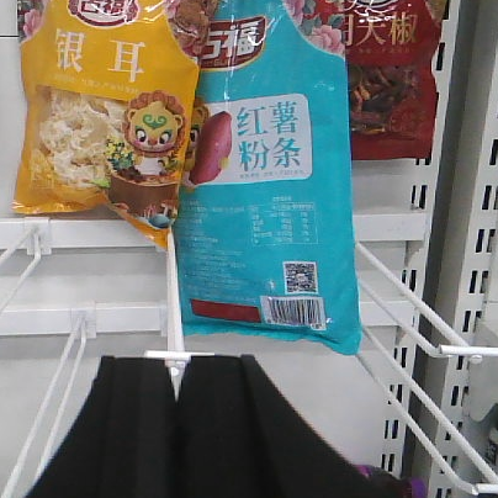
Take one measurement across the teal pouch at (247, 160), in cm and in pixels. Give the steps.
True size ≈ 14.1 cm
Endpoints: (186, 164), (349, 155)
Size in the image = √((349 − 186)² + (164 − 155)²) = 163 px
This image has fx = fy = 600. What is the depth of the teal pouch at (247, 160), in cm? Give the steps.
Depth = focal length × true size ÷ size in the image = 600 × 14.1 ÷ 163 = 51.9 cm
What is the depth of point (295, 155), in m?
0.512
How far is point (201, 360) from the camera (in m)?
0.120
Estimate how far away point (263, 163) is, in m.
0.524
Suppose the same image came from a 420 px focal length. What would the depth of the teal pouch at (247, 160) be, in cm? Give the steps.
Depth = focal length × true size ÷ size in the image = 420 × 14.1 ÷ 163 = 36.3 cm
